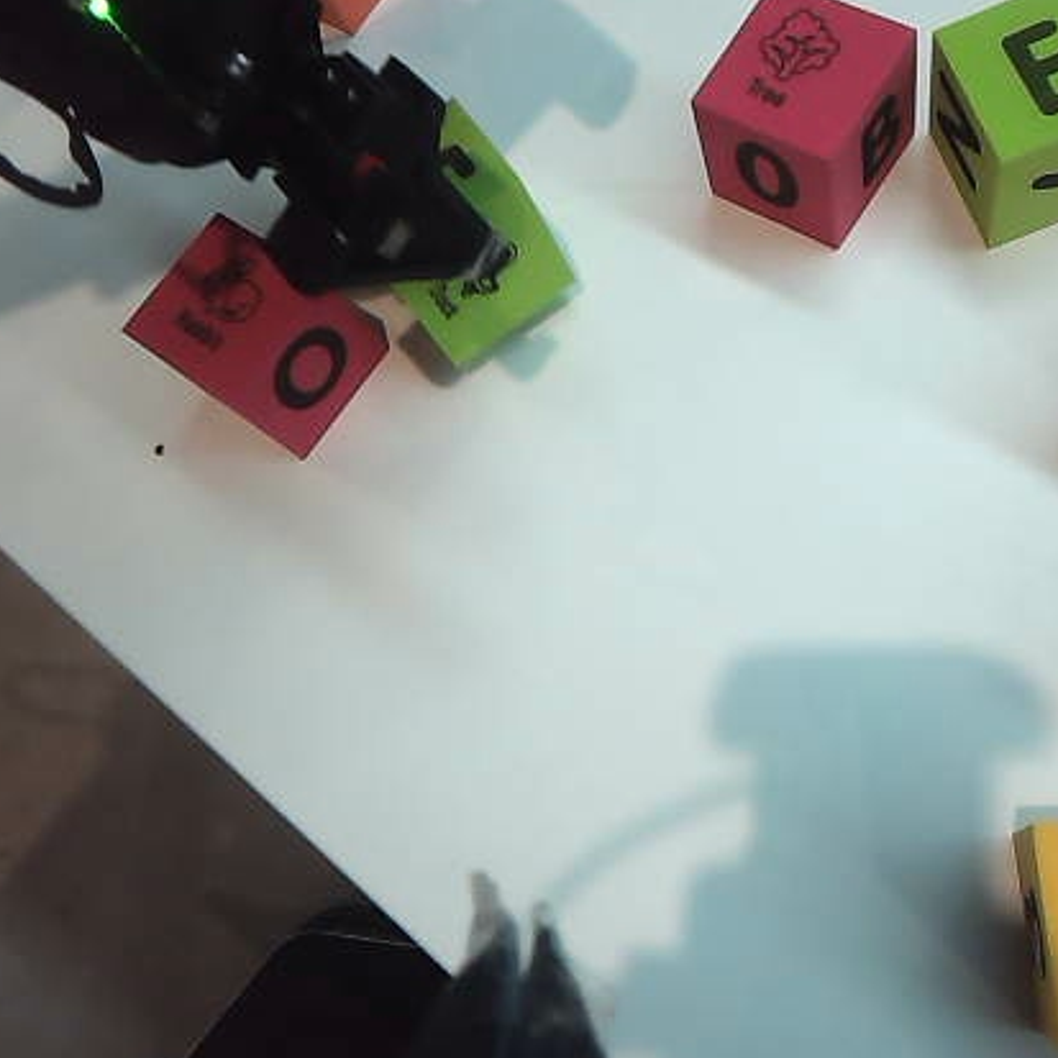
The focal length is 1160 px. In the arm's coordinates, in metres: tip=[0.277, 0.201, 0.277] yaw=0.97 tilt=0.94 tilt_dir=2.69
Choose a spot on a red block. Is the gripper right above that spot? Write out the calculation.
Red block: pixel (805, 108)
Where the gripper would land: (782, 961)
Gap right in the picture ~ 0.017 m
Gap up in the picture ~ 0.238 m
Picture right, in the arm's axes = (cos(yaw), sin(yaw)) = (cos(0.97), sin(0.97)) = (0.565, 0.825)
Picture up, in the arm's axes = (-sin(yaw), cos(yaw)) = (-0.825, 0.565)
Move = gap right * picture right + gap up * picture up = 0.017 * (0.565, 0.825) + 0.238 * (-0.825, 0.565) = (-0.187, 0.148) m
Goal = tip + move = (0.277, 0.201) + (-0.187, 0.148) = (0.090, 0.349) m
Length of the move = sqrt((-0.187)**2 + 0.148**2) = 0.238 m
Lined up (within 0.02 m)? 0.238 >= 0.02, so no
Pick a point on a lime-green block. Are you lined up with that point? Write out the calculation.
Lime-green block: pixel (1051, 88)
Where the gripper would land: (782, 961)
Gap right in the picture ~ 0.087 m
Gap up in the picture ~ 0.237 m
Picture right, in the arm's axes = (cos(yaw), sin(yaw)) = (cos(0.97), sin(0.97)) = (0.565, 0.825)
Picture up, in the arm's axes = (-sin(yaw), cos(yaw)) = (-0.825, 0.565)
Move = gap right * picture right + gap up * picture up = 0.087 * (0.565, 0.825) + 0.237 * (-0.825, 0.565) = (-0.146, 0.206) m
Goal = tip + move = (0.277, 0.201) + (-0.146, 0.206) = (0.131, 0.407) m
Length of the move = sqrt((-0.146)**2 + 0.206**2) = 0.252 m
Lined up (within 0.02 m)? 0.252 >= 0.02, so no
